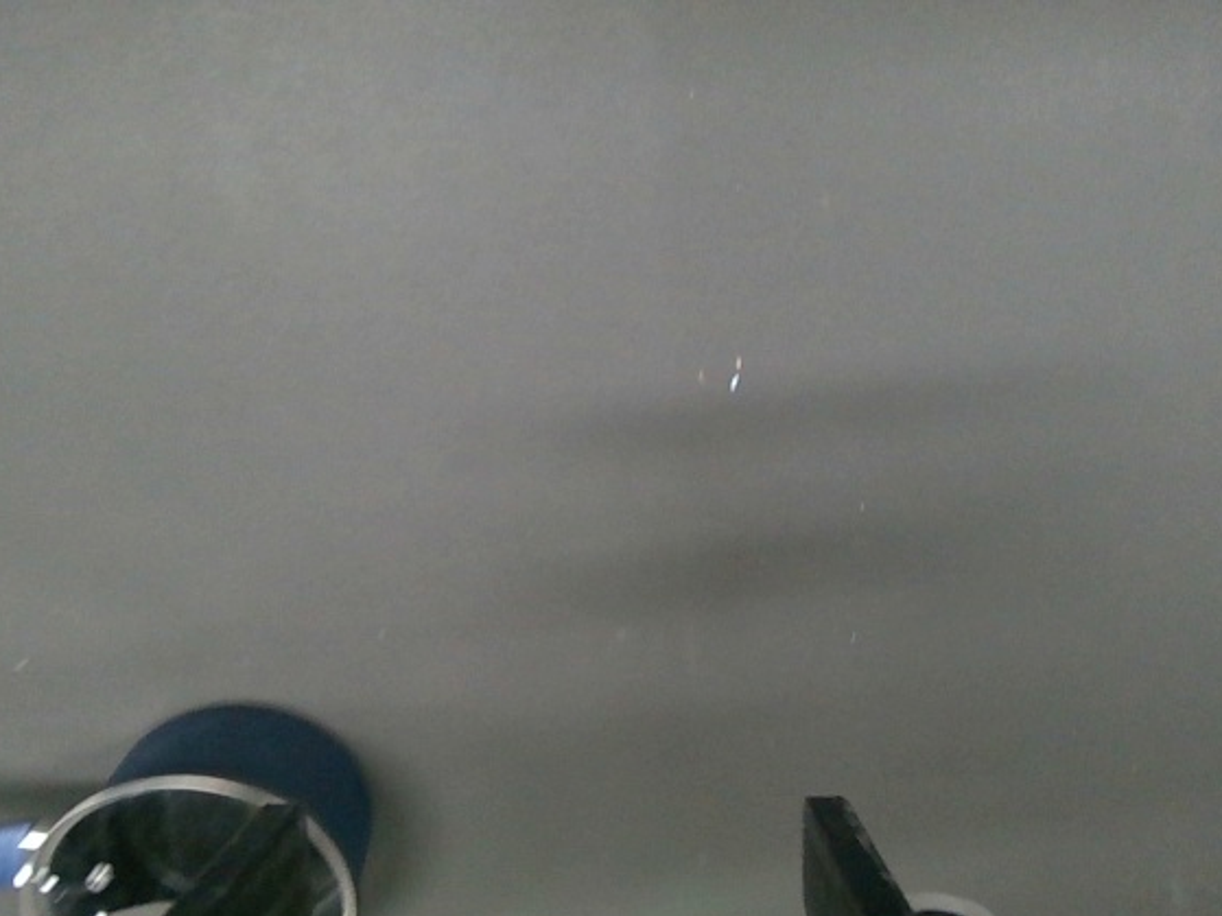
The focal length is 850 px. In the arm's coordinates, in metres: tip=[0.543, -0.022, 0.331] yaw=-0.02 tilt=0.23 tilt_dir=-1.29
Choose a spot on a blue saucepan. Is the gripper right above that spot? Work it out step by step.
Blue saucepan: at (294, 757)
Going straight down, the gripper lands at: (551, 464)
Gap right in the picture ≈ -0.158 m
Gap up in the picture ≈ -0.164 m
Picture right, in the arm's axes = (cos(yaw), sin(yaw)) = (cos(-0.02), sin(-0.02)) = (1.000, -0.020)
Picture up, in the arm's axes = (-sin(yaw), cos(yaw)) = (0.020, 1.000)
Move = gap right × picture right + gap up × picture up = -0.158 × (1.000, -0.020) + (-0.164) × (0.020, 1.000) = (-0.161, -0.161) m
Target = tip + move = (0.543, -0.022) + (-0.161, -0.161) = (0.382, -0.183) m
Distance to move = √((-0.161)² + (-0.161)²) = 0.228 m
Lined up (within 0.02 m)? 0.228 ≥ 0.02, so no
